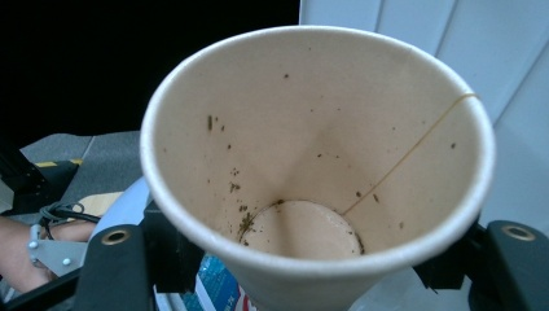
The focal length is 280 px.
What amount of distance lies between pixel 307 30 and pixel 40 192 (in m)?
1.844

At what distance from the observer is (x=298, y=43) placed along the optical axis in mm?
90

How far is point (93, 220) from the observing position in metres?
0.297

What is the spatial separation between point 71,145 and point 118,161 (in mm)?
417

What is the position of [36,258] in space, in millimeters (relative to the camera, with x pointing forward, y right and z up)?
(234, -198, -86)

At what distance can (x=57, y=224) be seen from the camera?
1.000ft

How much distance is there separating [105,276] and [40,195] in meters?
1.824

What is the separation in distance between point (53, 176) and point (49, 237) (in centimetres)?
156.4

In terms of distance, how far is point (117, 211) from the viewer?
0.484 feet

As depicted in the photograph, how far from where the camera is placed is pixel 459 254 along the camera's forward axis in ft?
0.234

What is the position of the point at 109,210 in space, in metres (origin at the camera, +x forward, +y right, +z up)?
(0.150, -0.088, -0.029)

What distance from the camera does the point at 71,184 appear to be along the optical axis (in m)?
1.534

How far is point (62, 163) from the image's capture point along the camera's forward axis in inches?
62.74

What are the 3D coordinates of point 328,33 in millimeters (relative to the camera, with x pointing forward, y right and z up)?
(87, 17, 38)

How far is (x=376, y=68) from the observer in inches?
3.44

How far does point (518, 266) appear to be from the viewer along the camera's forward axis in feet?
0.183
